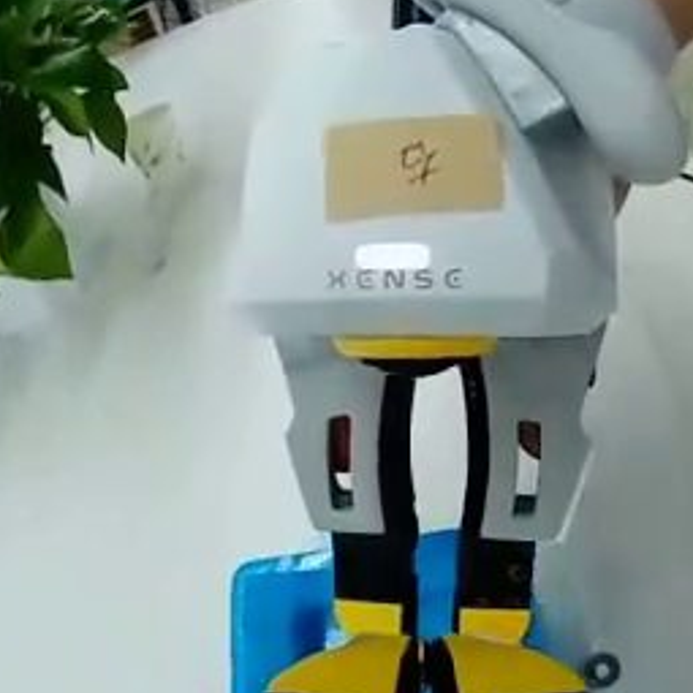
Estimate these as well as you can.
Quick one: depth of the tan sticker? Round it. 8 cm
